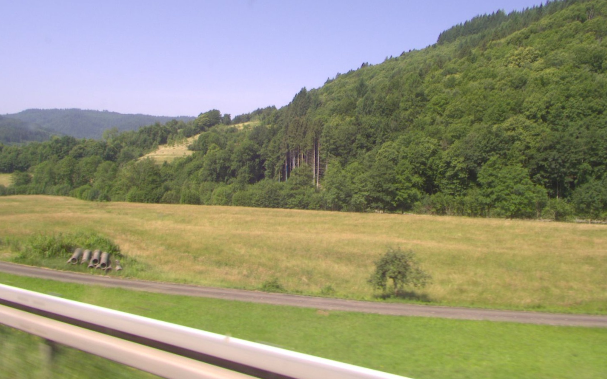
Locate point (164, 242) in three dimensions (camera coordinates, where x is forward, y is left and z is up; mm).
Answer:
(63443, 21459, -7910)

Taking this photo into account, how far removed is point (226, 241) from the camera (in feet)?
208

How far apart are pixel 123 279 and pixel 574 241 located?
6787 centimetres

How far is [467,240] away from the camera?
230 feet

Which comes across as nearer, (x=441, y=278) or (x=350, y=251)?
(x=441, y=278)

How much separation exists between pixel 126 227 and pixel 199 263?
32.1 m

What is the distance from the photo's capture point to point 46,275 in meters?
36.5

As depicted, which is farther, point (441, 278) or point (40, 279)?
point (441, 278)

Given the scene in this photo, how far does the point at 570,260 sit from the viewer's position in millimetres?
52039

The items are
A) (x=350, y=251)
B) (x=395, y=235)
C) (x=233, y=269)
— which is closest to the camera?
(x=233, y=269)

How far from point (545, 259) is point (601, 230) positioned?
1552 inches

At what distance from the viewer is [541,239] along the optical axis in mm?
68609

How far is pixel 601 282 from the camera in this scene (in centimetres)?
4325

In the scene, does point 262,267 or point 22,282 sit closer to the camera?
point 22,282

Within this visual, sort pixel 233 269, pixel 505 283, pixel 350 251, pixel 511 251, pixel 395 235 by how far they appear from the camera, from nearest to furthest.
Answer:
pixel 505 283, pixel 233 269, pixel 350 251, pixel 511 251, pixel 395 235

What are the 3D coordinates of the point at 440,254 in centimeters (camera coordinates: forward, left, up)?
(5337, -1724, -793)

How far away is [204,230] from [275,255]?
80.7 feet

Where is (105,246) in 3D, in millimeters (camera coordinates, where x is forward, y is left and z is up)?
(44005, 21224, -5858)

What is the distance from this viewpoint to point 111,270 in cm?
3870

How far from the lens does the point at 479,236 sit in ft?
244

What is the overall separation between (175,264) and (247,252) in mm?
10197

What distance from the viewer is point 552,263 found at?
4943cm

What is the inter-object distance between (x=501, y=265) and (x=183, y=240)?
44.1 meters
